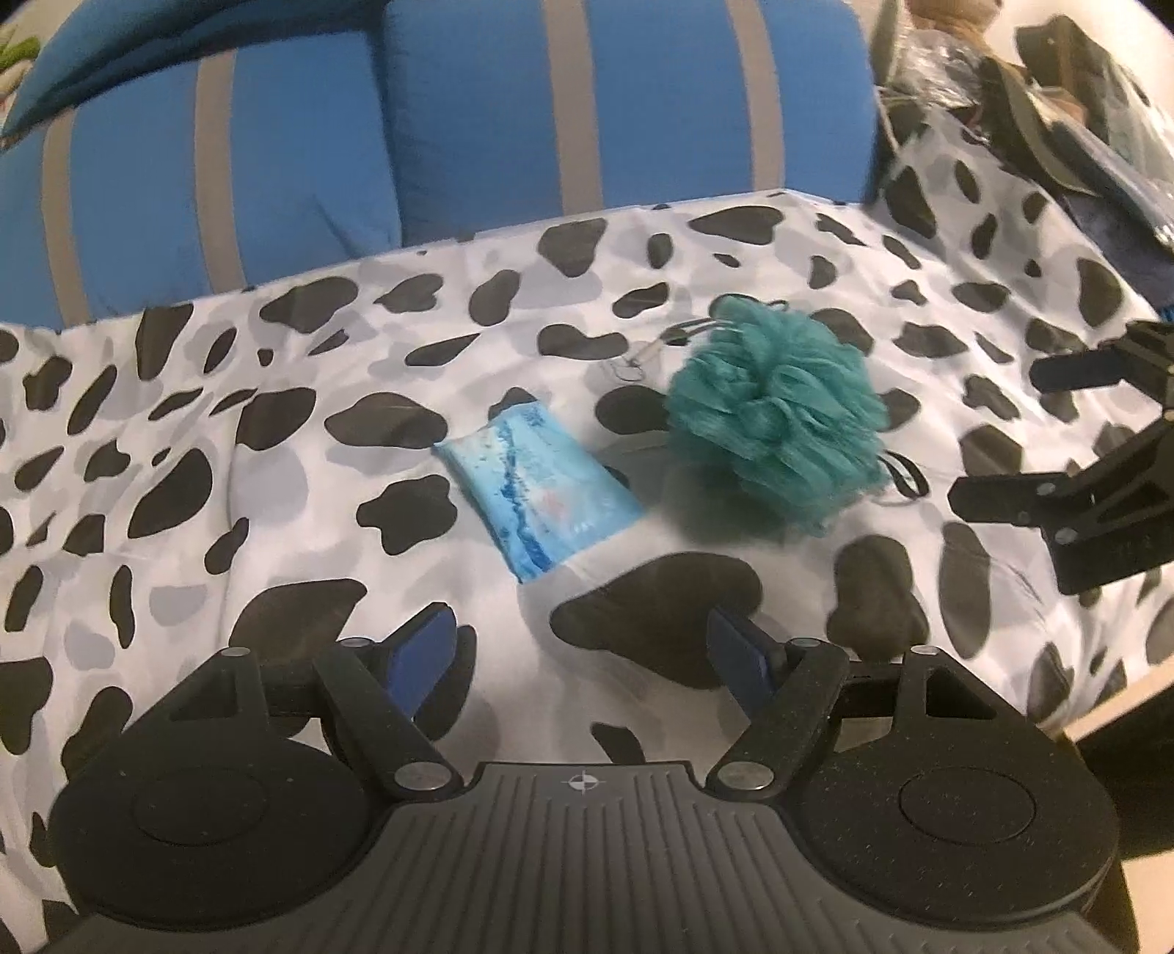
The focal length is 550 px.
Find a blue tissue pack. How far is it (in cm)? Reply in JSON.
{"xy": [548, 501], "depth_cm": 30.0}
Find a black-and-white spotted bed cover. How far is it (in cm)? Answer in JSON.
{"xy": [218, 472], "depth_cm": 32.8}
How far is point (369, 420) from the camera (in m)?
0.355
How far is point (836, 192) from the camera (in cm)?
55.0
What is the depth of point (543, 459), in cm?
32.2
